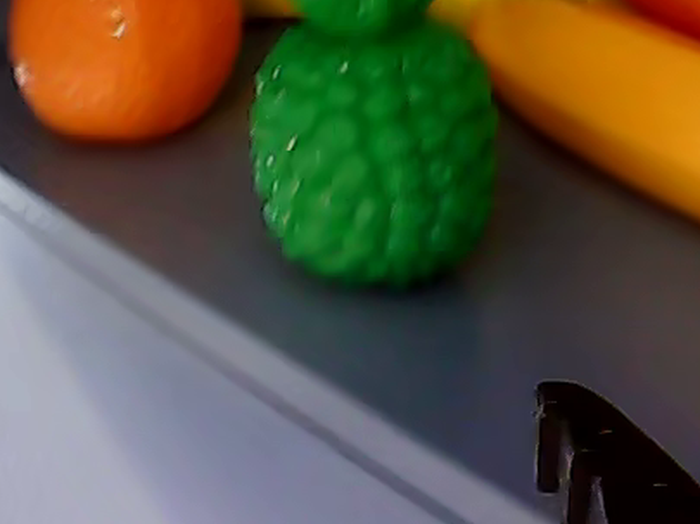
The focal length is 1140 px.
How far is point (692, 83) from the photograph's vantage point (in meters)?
0.200

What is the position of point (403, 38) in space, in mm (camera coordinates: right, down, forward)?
(8, -34, 170)

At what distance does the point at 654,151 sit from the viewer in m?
0.202

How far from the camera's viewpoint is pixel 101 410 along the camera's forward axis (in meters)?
0.270

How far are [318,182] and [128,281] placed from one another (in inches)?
2.33

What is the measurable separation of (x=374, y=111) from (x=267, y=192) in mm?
28

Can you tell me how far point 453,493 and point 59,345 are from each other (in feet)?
0.466

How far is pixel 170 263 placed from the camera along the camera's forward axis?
20.9 cm

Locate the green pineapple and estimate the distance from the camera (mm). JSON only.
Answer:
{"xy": [370, 102], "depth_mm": 168}

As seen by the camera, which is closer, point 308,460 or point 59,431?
point 308,460

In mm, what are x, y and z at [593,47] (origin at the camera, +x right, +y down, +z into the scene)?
(47, -41, 215)

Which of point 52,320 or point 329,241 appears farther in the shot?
point 52,320

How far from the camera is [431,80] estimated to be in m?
0.170

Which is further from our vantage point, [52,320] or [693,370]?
[52,320]

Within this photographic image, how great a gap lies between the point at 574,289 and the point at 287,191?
0.051 m

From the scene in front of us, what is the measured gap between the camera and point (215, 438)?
0.724 ft

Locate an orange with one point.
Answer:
(121, 25)

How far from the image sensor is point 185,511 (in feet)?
0.828

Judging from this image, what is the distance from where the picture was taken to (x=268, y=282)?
0.656 ft
